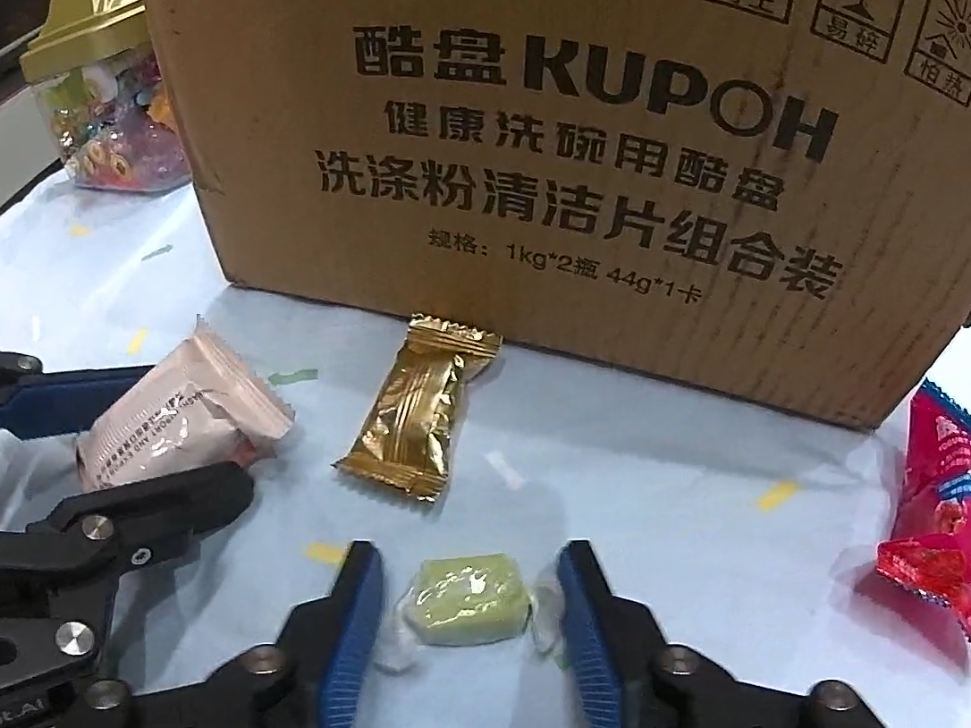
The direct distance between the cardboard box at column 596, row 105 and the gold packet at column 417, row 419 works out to 8.9 cm.
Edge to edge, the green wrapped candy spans 2.9 cm.
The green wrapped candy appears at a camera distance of 11.5 cm.
